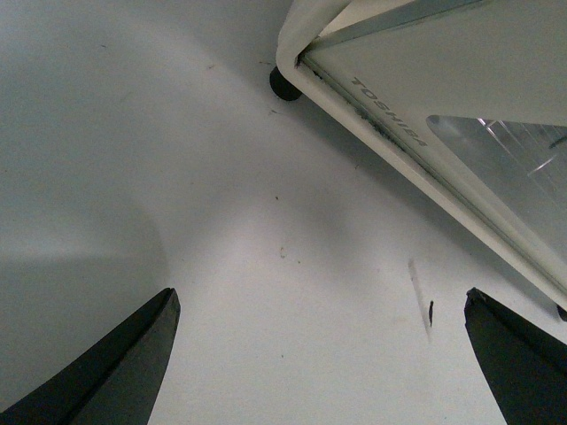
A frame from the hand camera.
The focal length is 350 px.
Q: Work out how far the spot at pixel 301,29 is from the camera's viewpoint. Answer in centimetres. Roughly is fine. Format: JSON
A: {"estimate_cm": 12}
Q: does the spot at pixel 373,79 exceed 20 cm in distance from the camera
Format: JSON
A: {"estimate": false}
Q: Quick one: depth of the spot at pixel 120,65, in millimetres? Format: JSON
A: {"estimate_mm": 125}
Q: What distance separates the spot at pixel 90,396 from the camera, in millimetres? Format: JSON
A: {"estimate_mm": 64}
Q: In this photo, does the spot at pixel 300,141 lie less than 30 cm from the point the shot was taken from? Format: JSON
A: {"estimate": true}
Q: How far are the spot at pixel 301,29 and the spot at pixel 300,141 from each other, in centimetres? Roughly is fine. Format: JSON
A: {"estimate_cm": 6}
